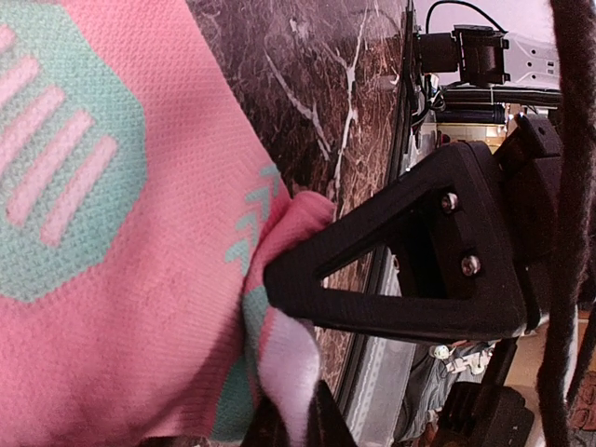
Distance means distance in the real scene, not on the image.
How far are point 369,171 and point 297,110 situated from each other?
0.374ft

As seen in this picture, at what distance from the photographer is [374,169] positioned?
24.9 centimetres

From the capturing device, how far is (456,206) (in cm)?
9.3

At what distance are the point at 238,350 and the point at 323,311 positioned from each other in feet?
0.094

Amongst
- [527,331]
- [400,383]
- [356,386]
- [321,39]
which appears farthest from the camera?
[400,383]

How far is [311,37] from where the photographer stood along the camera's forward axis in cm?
14.2

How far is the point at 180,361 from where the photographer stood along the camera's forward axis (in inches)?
2.77

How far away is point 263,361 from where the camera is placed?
81 mm

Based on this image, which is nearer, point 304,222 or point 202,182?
point 202,182

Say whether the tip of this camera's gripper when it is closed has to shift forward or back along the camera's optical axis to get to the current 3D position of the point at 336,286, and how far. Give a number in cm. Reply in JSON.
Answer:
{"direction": "forward", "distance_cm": 9.9}

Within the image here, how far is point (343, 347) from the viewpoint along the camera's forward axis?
0.699ft

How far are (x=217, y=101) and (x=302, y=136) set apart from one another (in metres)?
0.068

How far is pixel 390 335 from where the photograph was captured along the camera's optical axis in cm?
9.3

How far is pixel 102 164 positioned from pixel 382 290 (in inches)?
10.92

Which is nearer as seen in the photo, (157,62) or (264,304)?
(157,62)

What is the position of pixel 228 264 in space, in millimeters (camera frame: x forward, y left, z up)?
(87, 17, -11)

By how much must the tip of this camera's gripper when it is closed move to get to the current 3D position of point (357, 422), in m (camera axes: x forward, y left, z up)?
(0.173, -0.062, -0.138)

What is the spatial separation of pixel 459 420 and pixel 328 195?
0.408 feet

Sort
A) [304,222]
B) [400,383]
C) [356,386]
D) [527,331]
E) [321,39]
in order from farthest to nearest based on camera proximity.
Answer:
[400,383]
[356,386]
[321,39]
[304,222]
[527,331]

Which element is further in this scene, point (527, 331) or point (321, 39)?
point (321, 39)

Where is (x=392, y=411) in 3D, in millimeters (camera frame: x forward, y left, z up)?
(485, -182, -331)

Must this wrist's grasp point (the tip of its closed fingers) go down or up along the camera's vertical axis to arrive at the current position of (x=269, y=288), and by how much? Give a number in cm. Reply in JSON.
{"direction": "up", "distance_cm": 3.2}

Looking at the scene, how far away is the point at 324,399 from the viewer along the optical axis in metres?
0.074

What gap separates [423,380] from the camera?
32.37 inches

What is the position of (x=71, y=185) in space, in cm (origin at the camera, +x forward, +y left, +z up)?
(4.6, 3.8, 0.7)

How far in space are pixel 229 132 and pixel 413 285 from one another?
88mm

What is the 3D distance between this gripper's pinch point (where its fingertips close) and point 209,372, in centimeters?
2.9
